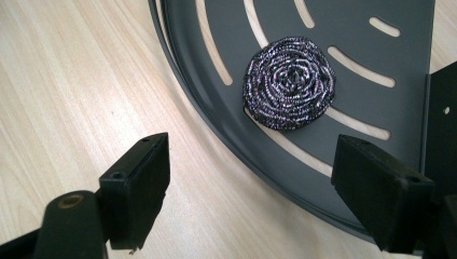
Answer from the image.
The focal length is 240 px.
the steel scourer_width = 0.057 m.
closest to lens, the steel scourer or the dark slotted tray = The steel scourer.
est. distance the dark slotted tray at pixel (388, 59) to the steel scourer at pixel (290, 82) = 0.095 m.
